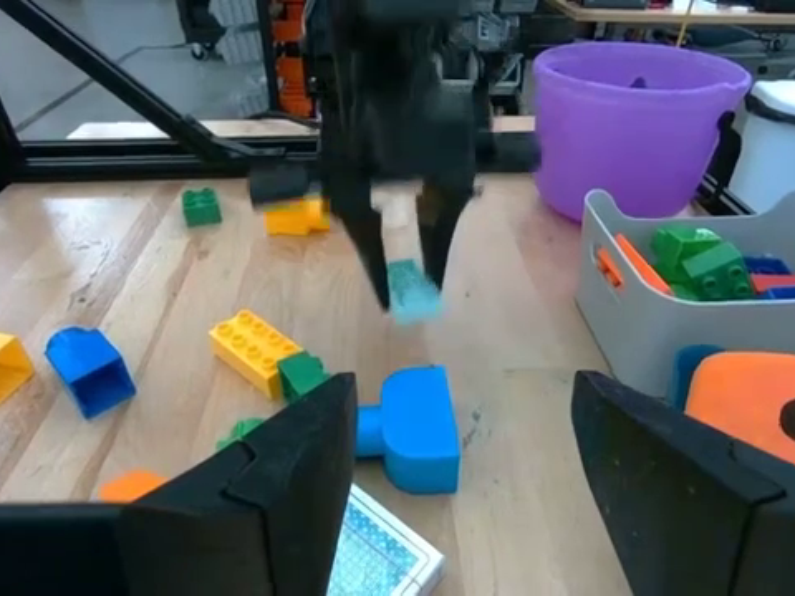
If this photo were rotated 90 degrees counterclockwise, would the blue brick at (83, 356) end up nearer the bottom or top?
bottom

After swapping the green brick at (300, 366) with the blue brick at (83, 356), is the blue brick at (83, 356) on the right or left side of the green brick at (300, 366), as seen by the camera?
right

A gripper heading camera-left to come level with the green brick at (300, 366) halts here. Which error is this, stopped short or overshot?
stopped short

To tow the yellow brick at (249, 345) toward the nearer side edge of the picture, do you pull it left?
yes

